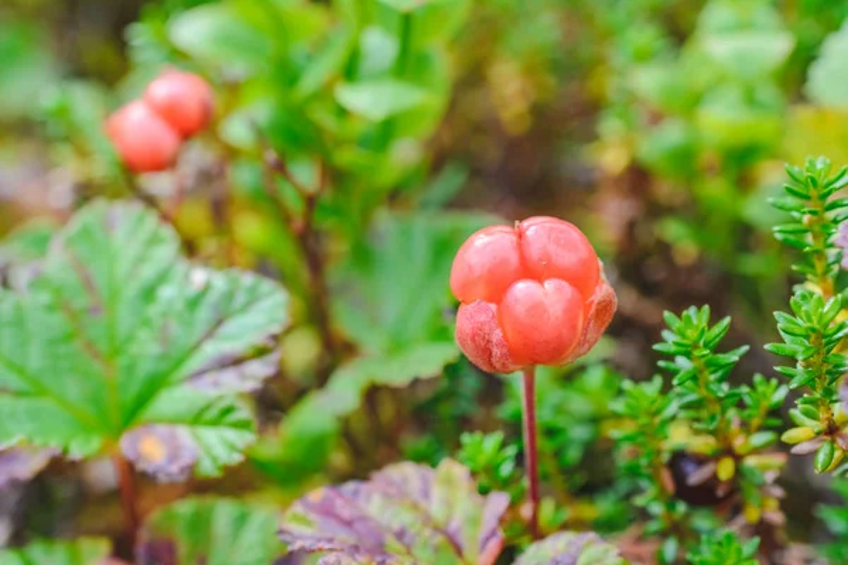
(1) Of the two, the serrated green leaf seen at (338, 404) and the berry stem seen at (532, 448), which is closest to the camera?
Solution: the berry stem
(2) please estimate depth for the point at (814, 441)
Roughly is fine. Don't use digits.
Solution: fourteen centimetres
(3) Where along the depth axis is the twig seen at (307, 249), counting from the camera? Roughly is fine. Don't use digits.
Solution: twenty-one centimetres
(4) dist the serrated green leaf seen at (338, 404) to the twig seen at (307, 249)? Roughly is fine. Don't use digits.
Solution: three centimetres
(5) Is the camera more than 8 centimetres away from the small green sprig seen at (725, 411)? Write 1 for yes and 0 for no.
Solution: 1
